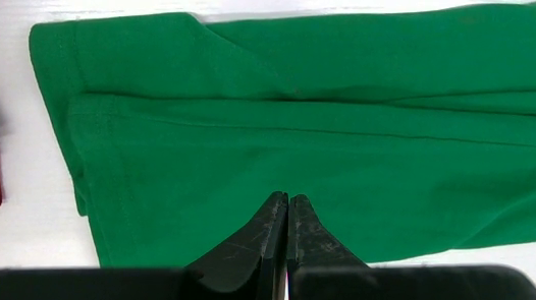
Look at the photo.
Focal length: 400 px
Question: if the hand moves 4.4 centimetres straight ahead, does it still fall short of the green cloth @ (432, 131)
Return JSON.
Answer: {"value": true}

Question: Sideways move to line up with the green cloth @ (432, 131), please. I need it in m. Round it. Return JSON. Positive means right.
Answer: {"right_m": 0.08}

